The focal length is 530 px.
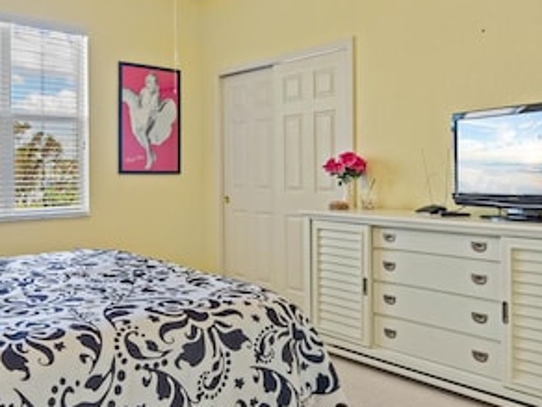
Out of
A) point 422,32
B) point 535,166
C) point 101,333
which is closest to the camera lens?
point 101,333

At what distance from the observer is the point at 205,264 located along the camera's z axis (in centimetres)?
504

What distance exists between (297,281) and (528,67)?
2.19m

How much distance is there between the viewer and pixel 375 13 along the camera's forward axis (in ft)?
12.3

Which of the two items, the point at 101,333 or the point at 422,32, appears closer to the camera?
the point at 101,333

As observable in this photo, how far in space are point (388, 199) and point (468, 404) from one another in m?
1.32

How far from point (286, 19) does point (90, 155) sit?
193 centimetres

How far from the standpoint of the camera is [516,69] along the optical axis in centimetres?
320

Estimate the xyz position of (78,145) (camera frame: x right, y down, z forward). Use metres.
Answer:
(-1.58, -0.47, 4.15)

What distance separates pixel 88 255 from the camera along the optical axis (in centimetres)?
289

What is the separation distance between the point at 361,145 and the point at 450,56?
802 mm

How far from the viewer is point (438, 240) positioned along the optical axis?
304cm

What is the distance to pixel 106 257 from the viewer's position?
2.81 metres

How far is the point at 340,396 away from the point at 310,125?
244 cm

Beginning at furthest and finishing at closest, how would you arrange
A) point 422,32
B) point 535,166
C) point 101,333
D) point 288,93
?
point 288,93
point 422,32
point 535,166
point 101,333

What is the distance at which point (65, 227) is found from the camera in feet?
13.2

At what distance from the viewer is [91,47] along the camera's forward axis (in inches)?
164

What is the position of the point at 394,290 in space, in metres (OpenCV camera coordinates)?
(0.66, 0.49, 3.25)

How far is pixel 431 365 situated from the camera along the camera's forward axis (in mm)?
3106

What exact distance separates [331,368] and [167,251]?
9.38ft

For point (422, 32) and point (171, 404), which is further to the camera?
point (422, 32)

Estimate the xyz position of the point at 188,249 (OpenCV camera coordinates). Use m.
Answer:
(-0.79, 0.43, 4.93)

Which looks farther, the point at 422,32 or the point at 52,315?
the point at 422,32
